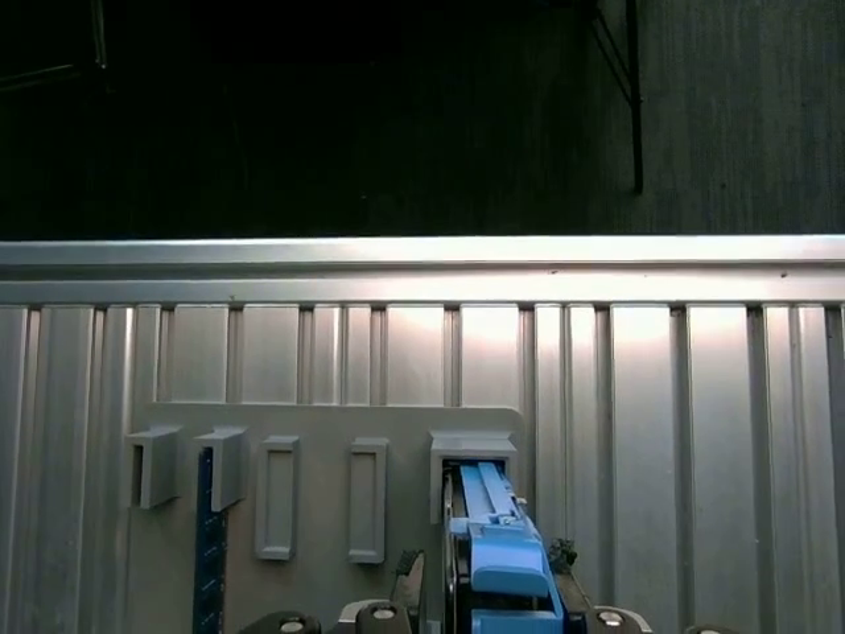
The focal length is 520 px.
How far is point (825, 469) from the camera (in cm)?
26.8
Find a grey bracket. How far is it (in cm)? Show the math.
Location: (367, 465)
Edge pixels: (366, 563), (369, 439)
Span in pixels = √((369 - 366)² + (563 - 439)²) = 124 px
Actual span ≈ 6.1 cm
Depth = focal length · actual span / span in pixels = 520 · 6.1 / 124 = 25.6 cm
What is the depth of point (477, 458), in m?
0.24
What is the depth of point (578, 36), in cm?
105.5
